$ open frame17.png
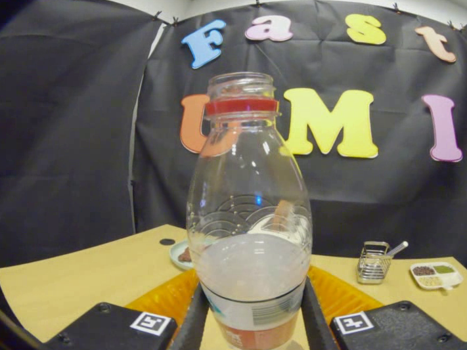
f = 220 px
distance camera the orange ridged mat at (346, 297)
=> 84 millimetres, roughly.
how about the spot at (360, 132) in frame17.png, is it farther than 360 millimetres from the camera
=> yes
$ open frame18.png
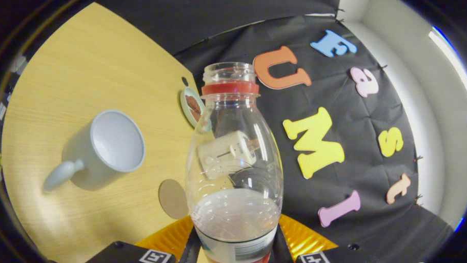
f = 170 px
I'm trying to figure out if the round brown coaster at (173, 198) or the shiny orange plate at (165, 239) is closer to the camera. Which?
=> The shiny orange plate is nearer.
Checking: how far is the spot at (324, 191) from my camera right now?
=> The depth is 757 millimetres.
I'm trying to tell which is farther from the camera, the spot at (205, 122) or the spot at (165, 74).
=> The spot at (165, 74), it's more distant.
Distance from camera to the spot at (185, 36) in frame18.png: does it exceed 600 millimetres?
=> yes
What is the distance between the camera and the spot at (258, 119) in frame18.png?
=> The depth is 98 millimetres.
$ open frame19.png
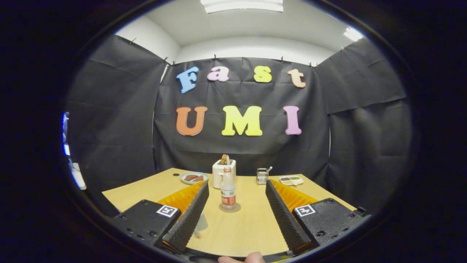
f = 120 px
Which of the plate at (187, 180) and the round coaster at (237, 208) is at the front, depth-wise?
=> The closer one is the round coaster.
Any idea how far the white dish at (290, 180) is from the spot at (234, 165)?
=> It comes to 403 millimetres.
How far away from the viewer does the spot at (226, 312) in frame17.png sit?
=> 97 millimetres from the camera.
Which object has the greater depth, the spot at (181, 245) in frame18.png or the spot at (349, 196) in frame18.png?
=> The spot at (349, 196) in frame18.png sits farther back.
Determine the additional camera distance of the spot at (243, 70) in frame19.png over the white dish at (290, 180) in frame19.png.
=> Looks like 376 millimetres.
